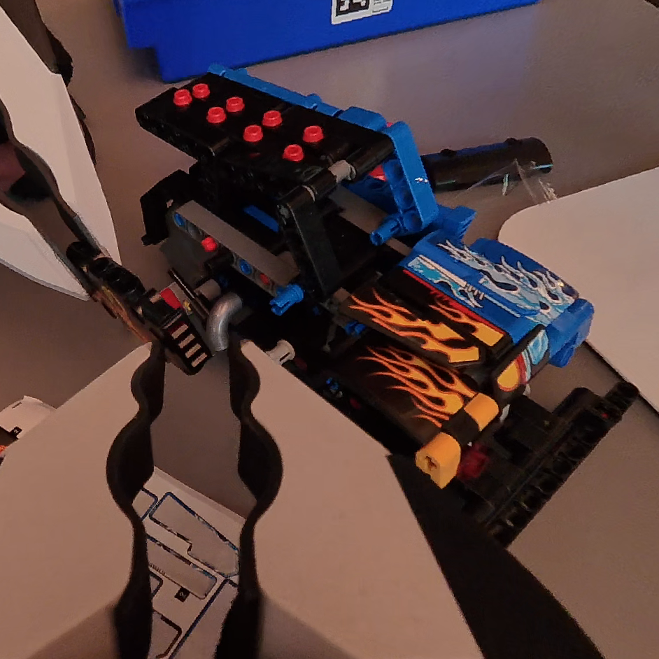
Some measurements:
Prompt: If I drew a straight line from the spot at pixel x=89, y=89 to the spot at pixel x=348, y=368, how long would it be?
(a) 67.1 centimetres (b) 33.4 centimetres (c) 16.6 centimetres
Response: (b)

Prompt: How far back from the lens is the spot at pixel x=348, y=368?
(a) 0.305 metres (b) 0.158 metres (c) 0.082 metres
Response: (b)

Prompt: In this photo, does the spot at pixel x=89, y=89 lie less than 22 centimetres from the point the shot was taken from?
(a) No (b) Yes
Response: (a)

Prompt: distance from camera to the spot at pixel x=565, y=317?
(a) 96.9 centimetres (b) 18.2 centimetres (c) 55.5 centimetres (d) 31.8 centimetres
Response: (b)

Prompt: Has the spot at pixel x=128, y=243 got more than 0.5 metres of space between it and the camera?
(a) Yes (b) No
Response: (b)

